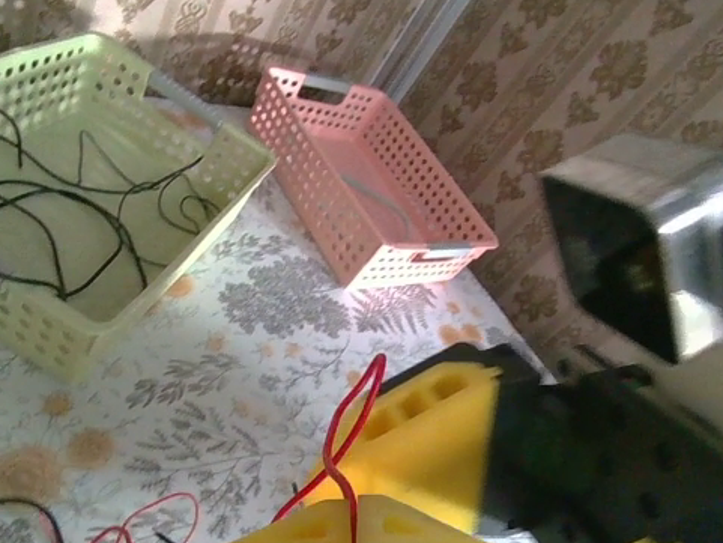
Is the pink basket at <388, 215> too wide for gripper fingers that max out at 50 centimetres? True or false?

False.

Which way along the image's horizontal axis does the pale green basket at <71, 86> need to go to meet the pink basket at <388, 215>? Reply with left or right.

Right.

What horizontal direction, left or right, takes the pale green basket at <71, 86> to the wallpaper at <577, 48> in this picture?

Right.

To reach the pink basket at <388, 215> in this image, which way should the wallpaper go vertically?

Down.

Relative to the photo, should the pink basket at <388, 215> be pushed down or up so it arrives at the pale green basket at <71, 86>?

Up.

